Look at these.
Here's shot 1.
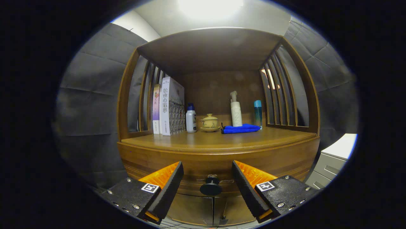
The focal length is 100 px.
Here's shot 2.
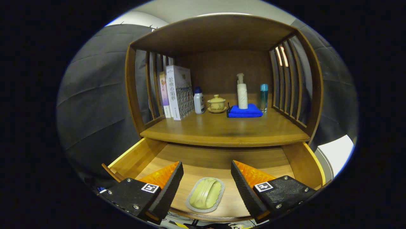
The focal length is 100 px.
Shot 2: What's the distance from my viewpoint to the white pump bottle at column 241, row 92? 41.8 cm
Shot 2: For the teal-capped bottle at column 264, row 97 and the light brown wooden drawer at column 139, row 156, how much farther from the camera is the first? 12.4 cm
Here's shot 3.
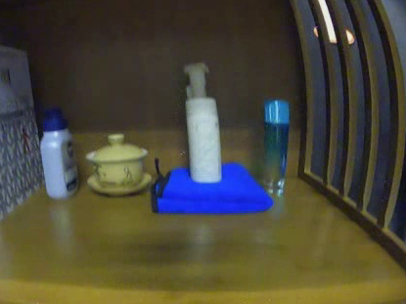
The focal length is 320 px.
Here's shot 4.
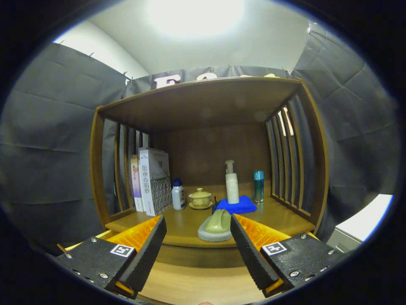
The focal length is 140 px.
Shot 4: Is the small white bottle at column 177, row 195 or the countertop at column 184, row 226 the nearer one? the countertop
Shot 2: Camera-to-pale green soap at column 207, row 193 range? 15.4 cm
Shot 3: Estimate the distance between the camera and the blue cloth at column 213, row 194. 37.1 cm
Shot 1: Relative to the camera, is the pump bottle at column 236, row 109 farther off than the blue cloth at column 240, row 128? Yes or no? yes
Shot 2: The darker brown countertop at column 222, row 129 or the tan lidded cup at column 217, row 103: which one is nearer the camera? the darker brown countertop
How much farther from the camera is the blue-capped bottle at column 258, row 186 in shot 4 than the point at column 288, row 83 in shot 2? 17.7 cm
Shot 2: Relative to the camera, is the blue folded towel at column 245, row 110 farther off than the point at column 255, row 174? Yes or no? yes
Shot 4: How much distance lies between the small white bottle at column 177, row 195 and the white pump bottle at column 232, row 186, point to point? 19.1 cm
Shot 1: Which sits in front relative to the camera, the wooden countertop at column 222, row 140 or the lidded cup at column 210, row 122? the wooden countertop
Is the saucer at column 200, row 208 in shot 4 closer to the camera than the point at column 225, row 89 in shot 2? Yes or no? yes
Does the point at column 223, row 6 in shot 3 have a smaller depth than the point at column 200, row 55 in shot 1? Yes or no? no
